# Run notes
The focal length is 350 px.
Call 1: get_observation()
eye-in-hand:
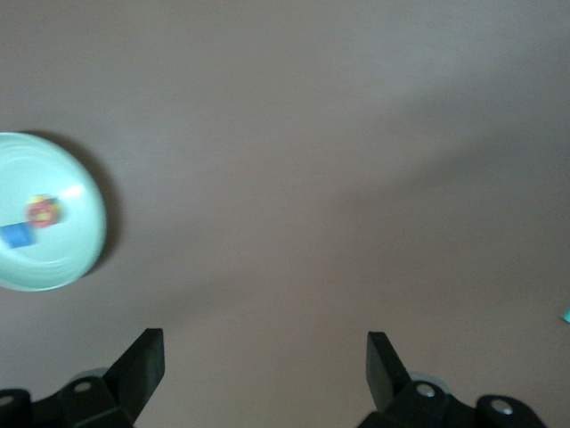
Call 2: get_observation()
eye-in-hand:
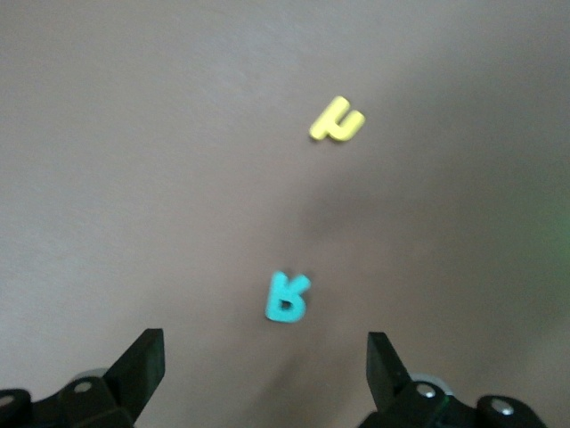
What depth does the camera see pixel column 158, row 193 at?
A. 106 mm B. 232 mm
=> B.
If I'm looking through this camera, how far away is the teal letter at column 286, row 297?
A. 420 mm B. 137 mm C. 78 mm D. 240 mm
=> D.
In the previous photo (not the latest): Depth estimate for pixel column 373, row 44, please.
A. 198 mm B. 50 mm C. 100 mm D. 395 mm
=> D.
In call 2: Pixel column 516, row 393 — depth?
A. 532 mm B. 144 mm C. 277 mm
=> C.
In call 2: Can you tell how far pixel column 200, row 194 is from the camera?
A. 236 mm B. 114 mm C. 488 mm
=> A.
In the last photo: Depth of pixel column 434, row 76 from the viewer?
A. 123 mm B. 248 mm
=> B.
